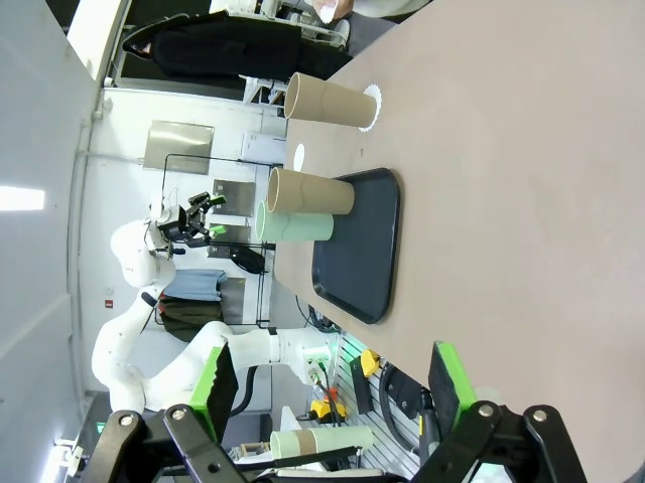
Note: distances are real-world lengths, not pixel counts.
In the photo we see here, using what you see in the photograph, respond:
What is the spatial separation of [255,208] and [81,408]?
3.415 metres

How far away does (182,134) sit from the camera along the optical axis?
4051mm

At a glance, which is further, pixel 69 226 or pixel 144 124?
pixel 144 124

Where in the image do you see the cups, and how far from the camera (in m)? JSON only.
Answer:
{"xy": [307, 191], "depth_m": 0.660}

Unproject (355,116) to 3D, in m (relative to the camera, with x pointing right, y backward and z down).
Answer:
(0.056, -0.640, -0.253)

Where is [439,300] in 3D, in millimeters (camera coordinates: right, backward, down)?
(151, -462, 61)

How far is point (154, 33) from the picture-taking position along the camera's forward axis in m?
1.984

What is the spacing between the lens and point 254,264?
431.6 centimetres

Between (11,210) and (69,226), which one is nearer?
(11,210)

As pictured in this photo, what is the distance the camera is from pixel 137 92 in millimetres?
3808

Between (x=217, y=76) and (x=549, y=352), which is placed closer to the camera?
(x=549, y=352)

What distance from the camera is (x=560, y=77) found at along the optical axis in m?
0.285

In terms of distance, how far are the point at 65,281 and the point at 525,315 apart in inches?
169.08

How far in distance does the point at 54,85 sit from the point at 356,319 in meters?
3.386

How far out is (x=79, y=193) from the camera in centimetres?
349.9

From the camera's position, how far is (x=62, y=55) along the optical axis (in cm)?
233.3

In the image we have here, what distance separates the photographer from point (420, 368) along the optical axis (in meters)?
0.484

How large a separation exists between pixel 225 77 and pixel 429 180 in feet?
8.212
